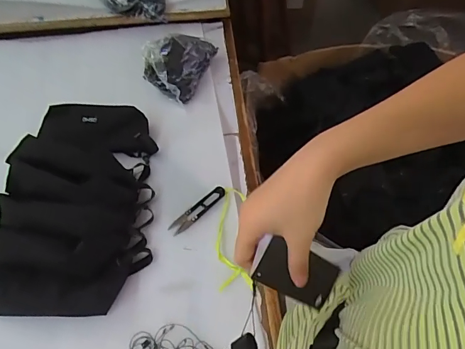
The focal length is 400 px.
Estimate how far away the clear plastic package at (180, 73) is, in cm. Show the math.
Opposite edges: (199, 37), (167, 95)
Actual size ≈ 12.8 cm
Size in pixels = sqrt((199 - 167)^2 + (95 - 37)^2) = 66 px
Depth = focal length * actual size / size in pixels = 400 * 12.8 / 66 = 77.6 cm
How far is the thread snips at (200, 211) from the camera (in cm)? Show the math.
Opposite edges: (174, 232), (225, 189)
Actual size ≈ 10.0 cm
Size in pixels = sqrt((225 - 174)^2 + (232 - 189)^2) = 67 px
Depth = focal length * actual size / size in pixels = 400 * 10.0 / 67 = 59.7 cm
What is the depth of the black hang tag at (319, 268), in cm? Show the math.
Opposite edges: (255, 252), (332, 288)
Actual size ≈ 7.9 cm
Size in pixels = sqrt((332 - 255)^2 + (288 - 252)^2) = 85 px
Depth = focal length * actual size / size in pixels = 400 * 7.9 / 85 = 37.2 cm
